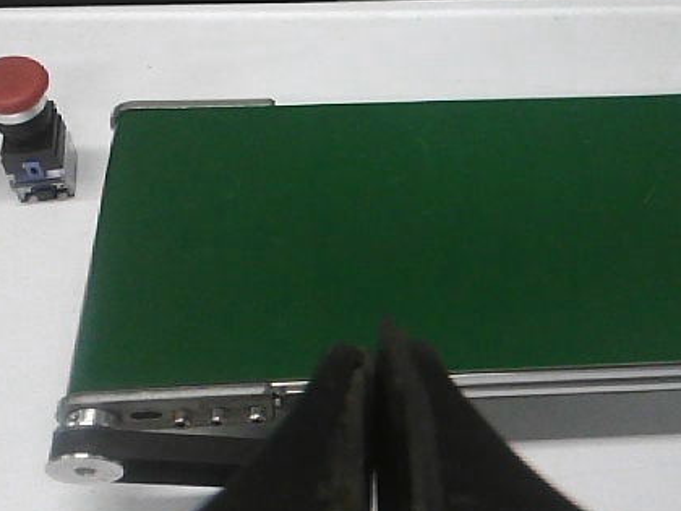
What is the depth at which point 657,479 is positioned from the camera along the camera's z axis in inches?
14.17

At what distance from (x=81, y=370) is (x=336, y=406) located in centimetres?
24.1

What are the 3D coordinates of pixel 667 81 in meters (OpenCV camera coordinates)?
(0.213, -0.113, 0.508)

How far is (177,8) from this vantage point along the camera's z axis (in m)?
0.547

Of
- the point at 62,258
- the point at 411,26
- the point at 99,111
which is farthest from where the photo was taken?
the point at 411,26

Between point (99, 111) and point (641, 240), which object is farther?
point (99, 111)

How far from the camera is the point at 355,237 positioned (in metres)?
0.352

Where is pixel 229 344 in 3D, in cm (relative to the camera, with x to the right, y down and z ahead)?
(-4.4, 3.5, 32.2)

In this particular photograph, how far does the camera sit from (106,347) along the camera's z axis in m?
0.321

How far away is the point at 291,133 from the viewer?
1.271ft

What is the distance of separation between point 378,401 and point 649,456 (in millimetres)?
290

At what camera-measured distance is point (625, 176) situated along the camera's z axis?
0.371 m

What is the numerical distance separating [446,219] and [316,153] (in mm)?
72

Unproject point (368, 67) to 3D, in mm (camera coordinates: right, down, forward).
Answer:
(19, -123, 516)

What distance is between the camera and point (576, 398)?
1.087ft

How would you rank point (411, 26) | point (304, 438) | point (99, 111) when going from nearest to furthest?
point (304, 438)
point (99, 111)
point (411, 26)

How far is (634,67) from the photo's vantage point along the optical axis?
0.516m

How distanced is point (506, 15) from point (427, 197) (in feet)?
0.790

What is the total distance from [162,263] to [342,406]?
0.258 meters

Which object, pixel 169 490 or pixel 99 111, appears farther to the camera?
pixel 99 111

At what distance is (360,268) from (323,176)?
55 millimetres

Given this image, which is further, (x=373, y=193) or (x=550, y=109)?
(x=550, y=109)

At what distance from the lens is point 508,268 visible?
13.47 inches
